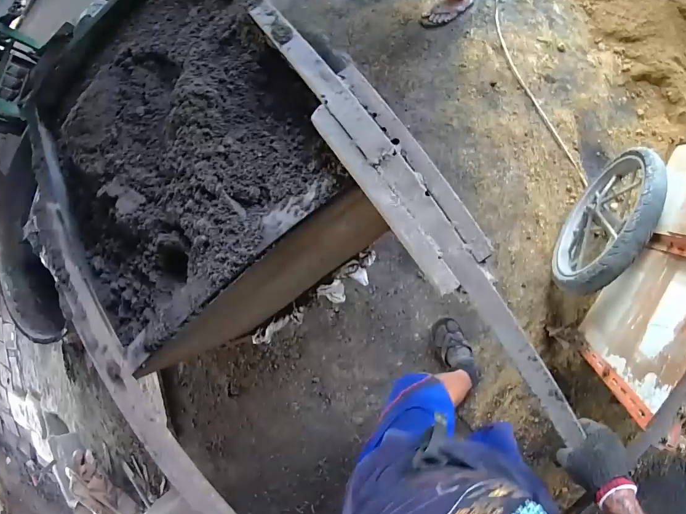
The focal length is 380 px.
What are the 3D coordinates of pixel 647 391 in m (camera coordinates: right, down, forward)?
(0.589, 0.245, 0.528)

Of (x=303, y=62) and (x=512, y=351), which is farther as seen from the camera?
(x=303, y=62)

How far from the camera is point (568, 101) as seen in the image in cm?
123.8

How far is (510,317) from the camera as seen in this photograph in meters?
0.441

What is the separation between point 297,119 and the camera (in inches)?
21.65

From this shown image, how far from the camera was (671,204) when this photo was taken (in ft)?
2.340

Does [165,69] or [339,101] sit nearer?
[339,101]

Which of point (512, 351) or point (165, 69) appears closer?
point (512, 351)

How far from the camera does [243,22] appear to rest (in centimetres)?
53.3

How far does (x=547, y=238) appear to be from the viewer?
120.1 cm

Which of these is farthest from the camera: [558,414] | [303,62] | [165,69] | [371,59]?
[371,59]

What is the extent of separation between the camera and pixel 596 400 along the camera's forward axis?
110.3 cm

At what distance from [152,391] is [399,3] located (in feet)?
6.513

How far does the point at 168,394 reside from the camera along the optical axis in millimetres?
1470

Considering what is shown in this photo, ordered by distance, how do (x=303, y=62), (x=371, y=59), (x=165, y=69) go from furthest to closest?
1. (x=371, y=59)
2. (x=165, y=69)
3. (x=303, y=62)

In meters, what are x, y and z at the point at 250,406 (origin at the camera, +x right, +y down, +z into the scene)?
(-0.382, 0.562, 1.375)

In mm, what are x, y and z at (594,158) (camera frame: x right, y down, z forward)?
(939, -430, 1207)

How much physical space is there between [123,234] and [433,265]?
53.3 cm

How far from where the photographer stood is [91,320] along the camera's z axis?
0.546 metres

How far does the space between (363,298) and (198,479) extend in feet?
2.986

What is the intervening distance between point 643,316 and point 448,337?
0.649 m

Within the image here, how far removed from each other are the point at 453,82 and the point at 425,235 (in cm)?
115.5

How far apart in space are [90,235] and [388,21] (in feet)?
4.552
